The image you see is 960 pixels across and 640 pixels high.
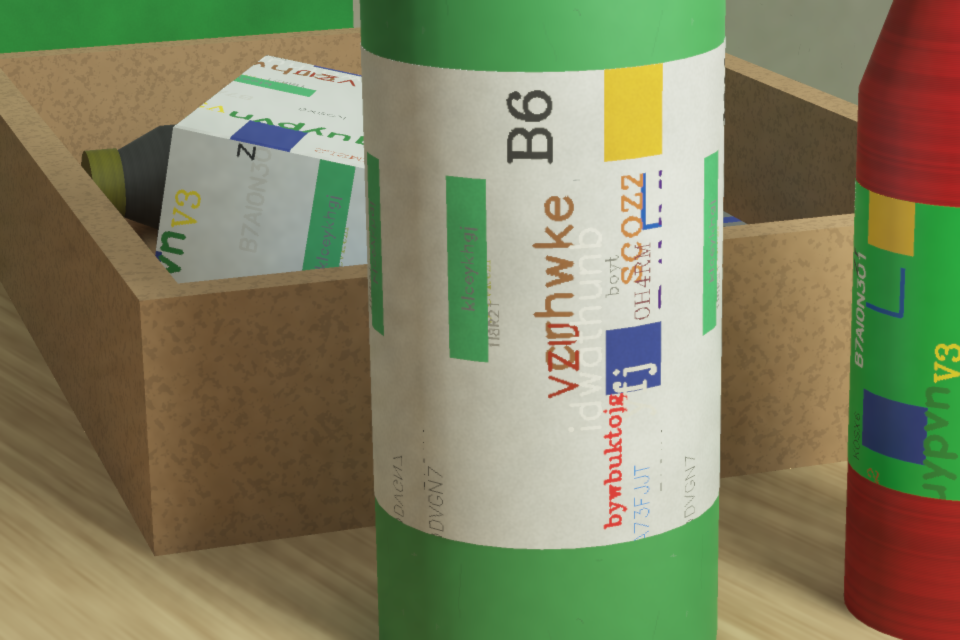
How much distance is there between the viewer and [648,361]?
569 mm

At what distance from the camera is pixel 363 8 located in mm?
572

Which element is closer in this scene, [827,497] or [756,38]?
[827,497]

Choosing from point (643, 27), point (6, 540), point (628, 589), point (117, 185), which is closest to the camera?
point (643, 27)

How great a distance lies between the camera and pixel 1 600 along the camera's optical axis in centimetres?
65.3

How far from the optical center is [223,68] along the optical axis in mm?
1048

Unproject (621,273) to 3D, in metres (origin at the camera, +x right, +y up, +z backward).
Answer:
(0.033, 0.011, -0.560)

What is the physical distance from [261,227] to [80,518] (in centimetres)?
14.3

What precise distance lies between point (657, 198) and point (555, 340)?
40 millimetres

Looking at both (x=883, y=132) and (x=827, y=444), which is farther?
(x=827, y=444)

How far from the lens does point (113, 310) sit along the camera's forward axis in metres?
0.704

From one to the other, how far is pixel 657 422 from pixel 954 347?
0.254ft

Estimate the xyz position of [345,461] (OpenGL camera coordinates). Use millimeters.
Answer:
(-39, -41, -693)

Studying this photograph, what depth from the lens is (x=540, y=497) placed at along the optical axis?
22.52 inches

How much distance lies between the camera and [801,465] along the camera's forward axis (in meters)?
0.742

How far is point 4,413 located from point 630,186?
32.1 centimetres

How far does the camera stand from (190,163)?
811 mm

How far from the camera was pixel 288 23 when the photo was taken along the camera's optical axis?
141.4 cm

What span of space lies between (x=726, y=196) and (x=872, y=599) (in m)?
0.381

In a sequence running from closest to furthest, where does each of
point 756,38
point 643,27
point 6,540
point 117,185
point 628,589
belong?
1. point 643,27
2. point 628,589
3. point 6,540
4. point 117,185
5. point 756,38

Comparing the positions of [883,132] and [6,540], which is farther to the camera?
[6,540]

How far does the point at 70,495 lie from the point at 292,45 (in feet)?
1.220

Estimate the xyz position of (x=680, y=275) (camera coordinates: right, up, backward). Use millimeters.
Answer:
(47, 10, -570)
